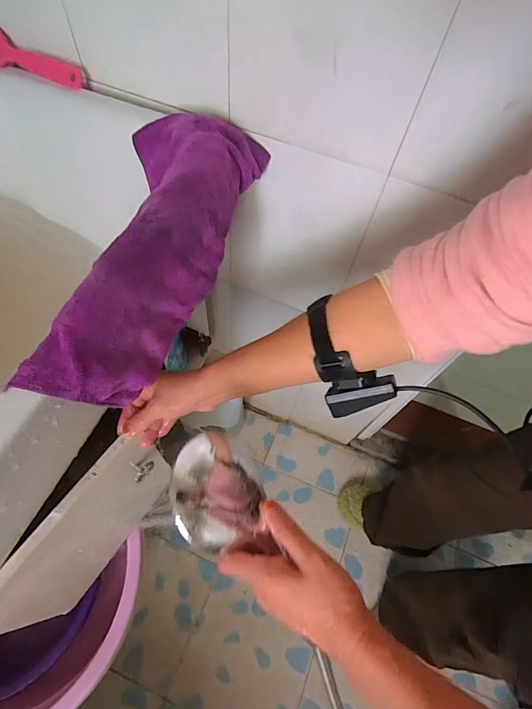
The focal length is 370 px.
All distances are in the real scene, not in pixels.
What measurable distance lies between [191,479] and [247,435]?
85.7 cm

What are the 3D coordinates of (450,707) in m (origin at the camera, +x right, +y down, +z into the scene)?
(0.116, 0.222, 0.233)

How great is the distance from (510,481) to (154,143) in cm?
69.6

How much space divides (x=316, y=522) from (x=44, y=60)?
1.136 metres

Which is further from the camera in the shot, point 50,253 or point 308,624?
point 50,253

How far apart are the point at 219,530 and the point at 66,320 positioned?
0.215 m

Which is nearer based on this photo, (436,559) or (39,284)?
(39,284)

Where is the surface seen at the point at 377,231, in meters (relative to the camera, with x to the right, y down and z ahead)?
(0.148, -0.162, 0.497)

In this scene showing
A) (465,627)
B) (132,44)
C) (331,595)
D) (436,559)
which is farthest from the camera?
(436,559)

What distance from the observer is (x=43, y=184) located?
0.554 m

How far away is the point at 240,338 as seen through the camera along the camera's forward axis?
3.195ft

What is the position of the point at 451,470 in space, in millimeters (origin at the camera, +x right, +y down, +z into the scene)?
(353, 221, 711)

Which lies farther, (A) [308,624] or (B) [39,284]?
(B) [39,284]

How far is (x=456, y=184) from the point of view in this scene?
16.19 inches

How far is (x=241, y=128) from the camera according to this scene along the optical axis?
1.472 ft

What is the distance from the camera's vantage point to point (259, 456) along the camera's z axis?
45.88 inches

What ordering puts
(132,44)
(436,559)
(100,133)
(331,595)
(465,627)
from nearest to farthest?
(331,595)
(132,44)
(100,133)
(465,627)
(436,559)

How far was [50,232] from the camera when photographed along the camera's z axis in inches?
19.00

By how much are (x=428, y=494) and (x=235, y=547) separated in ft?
1.951

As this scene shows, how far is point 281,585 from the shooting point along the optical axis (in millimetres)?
287

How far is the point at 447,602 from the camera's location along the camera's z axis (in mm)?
727

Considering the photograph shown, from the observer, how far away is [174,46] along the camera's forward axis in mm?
438

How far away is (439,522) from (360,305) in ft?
2.214
